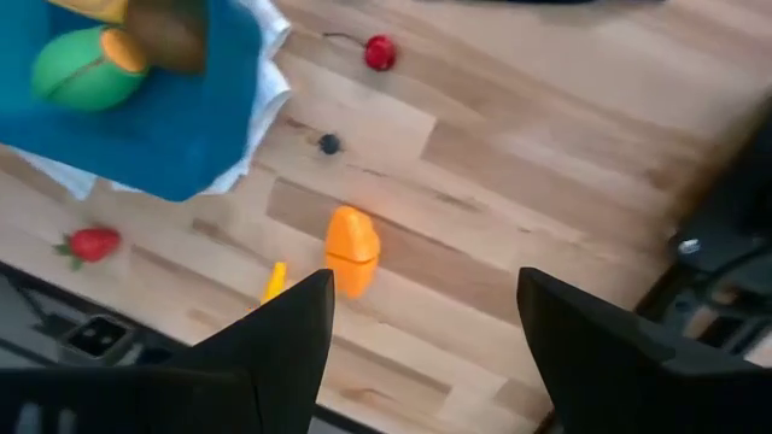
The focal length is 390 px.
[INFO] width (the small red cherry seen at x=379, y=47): 2.1 centimetres
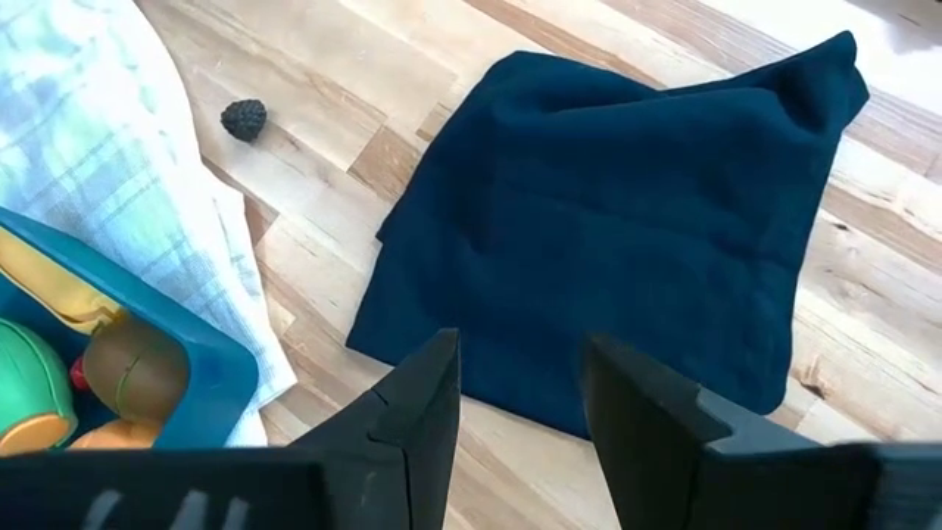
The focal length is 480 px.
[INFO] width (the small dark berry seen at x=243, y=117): 2.8 centimetres
